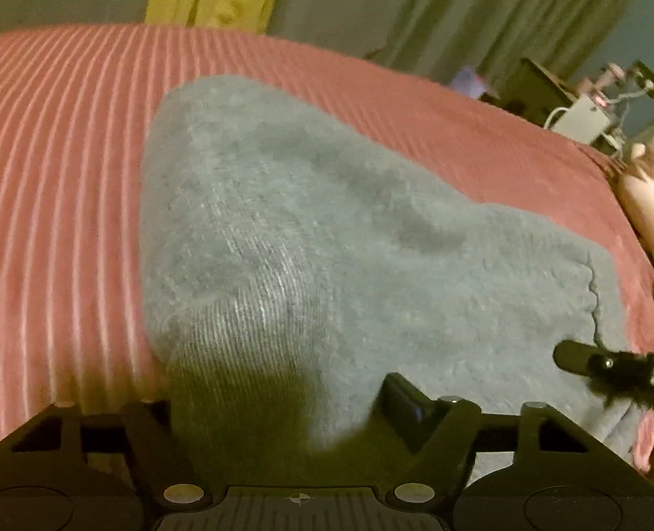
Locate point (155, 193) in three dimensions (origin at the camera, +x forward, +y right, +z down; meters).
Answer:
(0.162, -0.076, -0.033)

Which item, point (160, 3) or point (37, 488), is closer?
point (37, 488)

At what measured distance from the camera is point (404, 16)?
37.94 inches

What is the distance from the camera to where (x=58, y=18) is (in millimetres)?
627

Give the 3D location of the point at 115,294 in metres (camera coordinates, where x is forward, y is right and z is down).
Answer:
(0.153, -0.091, 0.012)

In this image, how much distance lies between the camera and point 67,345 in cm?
13.1

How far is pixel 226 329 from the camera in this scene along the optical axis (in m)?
0.119

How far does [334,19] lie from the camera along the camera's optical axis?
0.925 meters

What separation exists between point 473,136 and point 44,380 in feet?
1.465

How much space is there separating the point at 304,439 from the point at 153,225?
0.105 metres

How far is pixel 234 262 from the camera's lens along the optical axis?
13.0cm

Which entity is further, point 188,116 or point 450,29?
point 450,29

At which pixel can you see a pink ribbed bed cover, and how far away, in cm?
[9, 202], 15.1 cm

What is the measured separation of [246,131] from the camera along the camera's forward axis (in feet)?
0.574

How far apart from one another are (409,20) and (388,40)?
0.094 metres

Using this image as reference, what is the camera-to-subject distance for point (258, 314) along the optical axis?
0.122 meters

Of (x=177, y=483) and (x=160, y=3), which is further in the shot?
(x=160, y=3)
